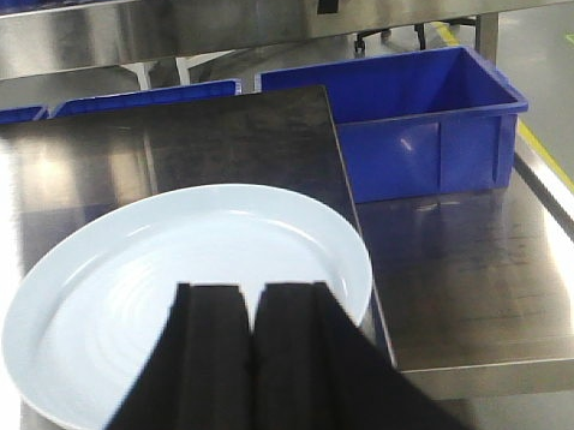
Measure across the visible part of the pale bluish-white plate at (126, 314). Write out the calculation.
Physical span ≈ 18.5 cm
Edge pixels: (7, 366), (344, 220)
Span in pixels = √((344 - 7)² + (366 - 220)²) = 367 px
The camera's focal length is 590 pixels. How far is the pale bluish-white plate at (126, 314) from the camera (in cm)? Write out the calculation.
Depth = focal length · physical span / span in pixels = 590 · 18.5 / 367 = 29.7 cm
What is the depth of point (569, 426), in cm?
113.5
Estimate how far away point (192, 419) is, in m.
0.080
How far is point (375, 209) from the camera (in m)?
1.167
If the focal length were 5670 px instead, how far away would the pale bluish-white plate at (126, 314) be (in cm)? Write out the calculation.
Depth = focal length · physical span / span in pixels = 5670 · 18.5 / 367 = 285.8 cm
